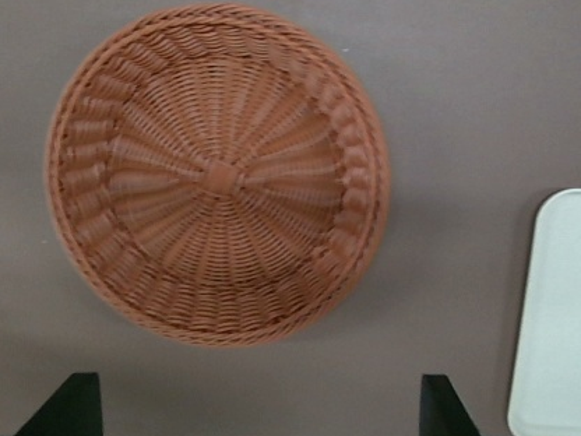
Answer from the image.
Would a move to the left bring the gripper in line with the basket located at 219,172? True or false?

True.

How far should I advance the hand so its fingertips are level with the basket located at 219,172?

About 13.5 inches along the axis.

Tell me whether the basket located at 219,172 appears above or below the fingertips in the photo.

In the photo, the basket located at 219,172 is above the fingertips.

